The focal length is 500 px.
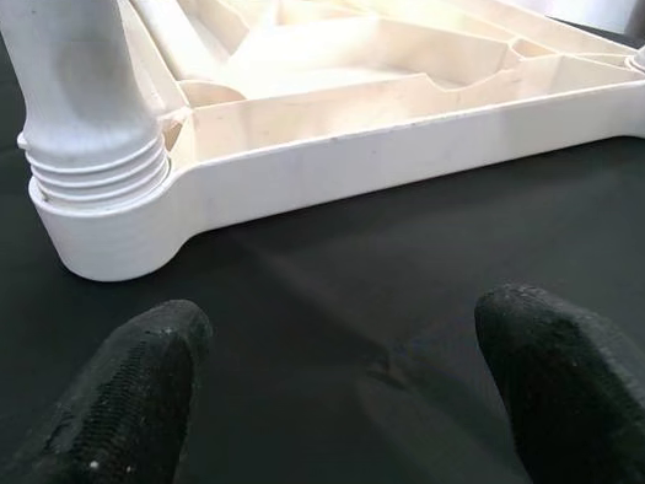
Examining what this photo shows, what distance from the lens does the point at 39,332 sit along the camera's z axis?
0.187m

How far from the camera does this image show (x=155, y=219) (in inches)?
7.98

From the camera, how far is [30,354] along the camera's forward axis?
0.179 metres

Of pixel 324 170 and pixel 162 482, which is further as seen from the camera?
pixel 324 170

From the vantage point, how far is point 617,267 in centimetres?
24.5

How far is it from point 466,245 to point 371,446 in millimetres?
120

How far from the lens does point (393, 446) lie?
16.2 cm

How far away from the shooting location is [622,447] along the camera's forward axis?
0.197ft

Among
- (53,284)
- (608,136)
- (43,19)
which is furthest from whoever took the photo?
(608,136)

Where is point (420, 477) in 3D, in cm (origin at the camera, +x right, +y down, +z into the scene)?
(3.1, 7.4, 15.4)

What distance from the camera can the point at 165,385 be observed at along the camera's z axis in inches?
2.96

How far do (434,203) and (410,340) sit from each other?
3.87 inches

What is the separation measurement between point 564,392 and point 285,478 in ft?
0.344

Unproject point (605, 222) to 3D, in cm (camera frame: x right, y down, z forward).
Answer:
(15.2, -1.0, 27.3)

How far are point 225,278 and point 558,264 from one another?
0.516 ft

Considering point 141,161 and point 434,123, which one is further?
point 434,123

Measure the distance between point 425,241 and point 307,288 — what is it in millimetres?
67

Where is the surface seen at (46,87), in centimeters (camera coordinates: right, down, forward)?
(-9.3, -5.2, 16.7)

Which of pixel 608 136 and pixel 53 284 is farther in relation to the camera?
pixel 608 136

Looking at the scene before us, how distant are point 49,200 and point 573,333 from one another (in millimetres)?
185

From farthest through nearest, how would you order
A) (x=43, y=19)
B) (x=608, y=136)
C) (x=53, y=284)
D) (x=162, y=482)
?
(x=608, y=136), (x=53, y=284), (x=43, y=19), (x=162, y=482)

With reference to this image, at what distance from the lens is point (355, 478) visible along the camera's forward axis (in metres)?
0.152

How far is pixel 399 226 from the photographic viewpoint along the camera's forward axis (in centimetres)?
25.3
